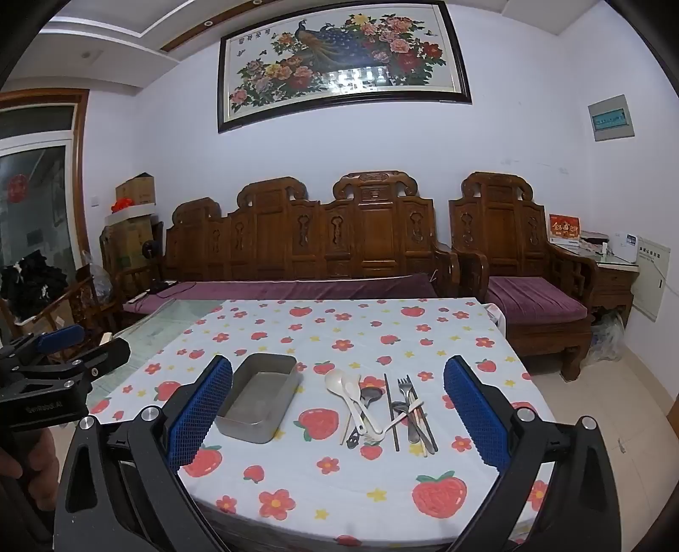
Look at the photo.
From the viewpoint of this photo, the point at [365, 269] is 1.576m away.
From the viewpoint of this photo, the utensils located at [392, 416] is 0.426m away.
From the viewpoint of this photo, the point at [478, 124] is 1.262m away.
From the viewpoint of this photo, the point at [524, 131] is 1.182m away.
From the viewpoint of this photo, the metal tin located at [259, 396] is 0.497m away.
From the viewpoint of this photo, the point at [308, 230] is 1.638m away.
